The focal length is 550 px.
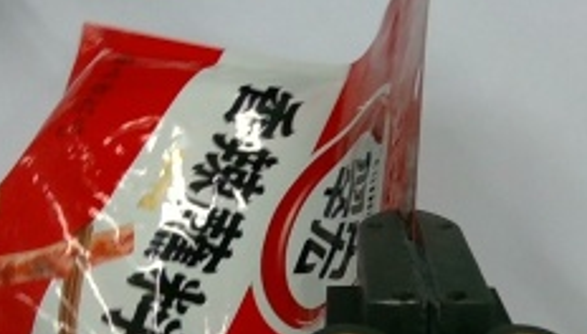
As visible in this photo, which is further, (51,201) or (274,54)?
(274,54)

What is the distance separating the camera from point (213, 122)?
220mm

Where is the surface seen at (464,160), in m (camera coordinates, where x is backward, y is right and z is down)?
(-0.251, 0.080, -0.003)

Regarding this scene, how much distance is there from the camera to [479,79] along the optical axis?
0.28 metres

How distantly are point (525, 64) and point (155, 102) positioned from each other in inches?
7.47

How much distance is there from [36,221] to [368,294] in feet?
0.49

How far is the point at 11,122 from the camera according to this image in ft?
0.80

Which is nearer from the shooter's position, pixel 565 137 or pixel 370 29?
pixel 565 137

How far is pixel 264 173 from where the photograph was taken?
0.21m

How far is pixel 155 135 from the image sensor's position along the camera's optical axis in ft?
0.71

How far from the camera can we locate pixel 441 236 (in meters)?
0.10

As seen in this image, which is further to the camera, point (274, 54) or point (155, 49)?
point (274, 54)

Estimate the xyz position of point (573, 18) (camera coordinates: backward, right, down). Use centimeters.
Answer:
(-31.0, 16.2, -8.6)

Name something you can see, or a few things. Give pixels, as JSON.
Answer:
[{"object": "packet", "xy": [201, 246]}]

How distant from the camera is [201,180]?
206mm

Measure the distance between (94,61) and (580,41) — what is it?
0.25 meters

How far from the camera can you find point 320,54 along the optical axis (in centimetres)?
27.9
